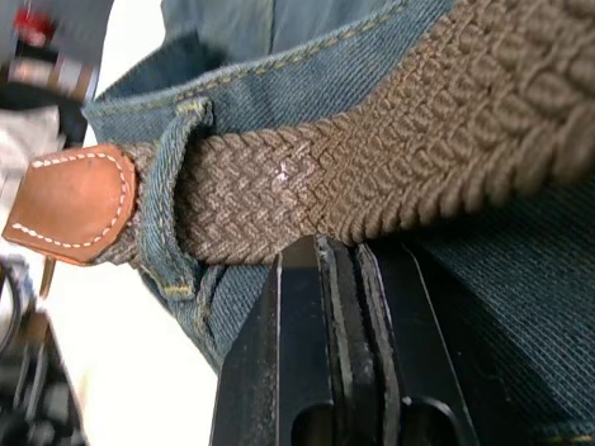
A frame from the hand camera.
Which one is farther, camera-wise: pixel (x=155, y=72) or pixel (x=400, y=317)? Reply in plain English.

Farther: pixel (x=155, y=72)

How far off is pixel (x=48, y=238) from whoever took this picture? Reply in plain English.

13.7 cm, roughly.

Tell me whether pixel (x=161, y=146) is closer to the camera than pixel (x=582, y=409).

Nope.

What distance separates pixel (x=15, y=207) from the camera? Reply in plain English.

Roughly 15.6 cm from the viewpoint.

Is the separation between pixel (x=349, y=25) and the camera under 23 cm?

Yep.

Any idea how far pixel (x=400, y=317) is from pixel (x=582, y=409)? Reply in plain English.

3.0 cm

